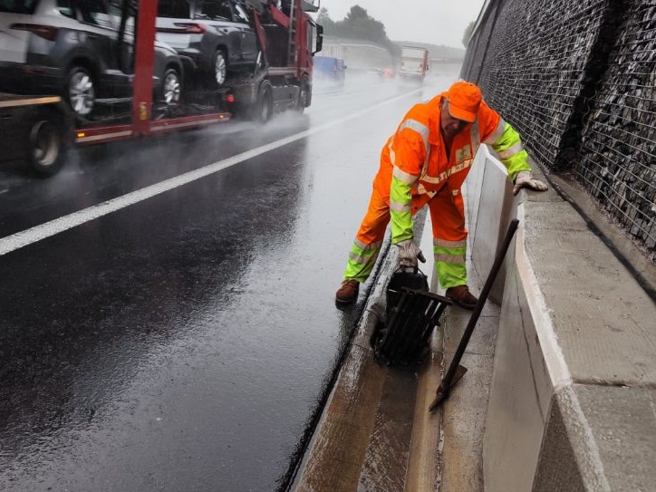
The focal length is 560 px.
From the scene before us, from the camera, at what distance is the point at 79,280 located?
3.94 metres

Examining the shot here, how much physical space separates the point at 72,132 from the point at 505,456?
20.4ft

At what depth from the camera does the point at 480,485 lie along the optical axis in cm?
225

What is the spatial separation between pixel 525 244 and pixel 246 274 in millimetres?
2470

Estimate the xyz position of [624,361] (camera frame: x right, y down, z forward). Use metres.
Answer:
(0.78, 0.31, 1.47)

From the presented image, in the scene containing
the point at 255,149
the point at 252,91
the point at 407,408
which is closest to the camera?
the point at 407,408

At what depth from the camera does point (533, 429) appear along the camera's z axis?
59.1 inches

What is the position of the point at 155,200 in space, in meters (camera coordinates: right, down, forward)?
(-1.84, -0.48, 5.98)

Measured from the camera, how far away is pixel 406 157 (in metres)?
3.31

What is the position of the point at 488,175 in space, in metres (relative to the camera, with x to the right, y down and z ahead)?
(1.36, -0.60, 4.74)

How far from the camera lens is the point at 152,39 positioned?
25.9ft

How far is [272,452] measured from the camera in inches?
97.4

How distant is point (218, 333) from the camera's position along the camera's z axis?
3.41 m

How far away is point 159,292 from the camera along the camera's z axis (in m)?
3.91

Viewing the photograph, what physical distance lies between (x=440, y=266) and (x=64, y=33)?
491 cm

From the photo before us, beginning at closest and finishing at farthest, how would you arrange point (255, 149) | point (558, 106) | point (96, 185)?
point (558, 106)
point (96, 185)
point (255, 149)

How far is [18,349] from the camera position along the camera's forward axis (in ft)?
10.00

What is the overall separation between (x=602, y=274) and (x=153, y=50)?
24.4 feet

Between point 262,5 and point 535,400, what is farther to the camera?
point 262,5

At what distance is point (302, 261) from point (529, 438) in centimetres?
334

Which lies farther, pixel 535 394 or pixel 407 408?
pixel 407 408

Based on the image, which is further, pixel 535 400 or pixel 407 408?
pixel 407 408

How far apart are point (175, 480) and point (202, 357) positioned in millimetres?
959
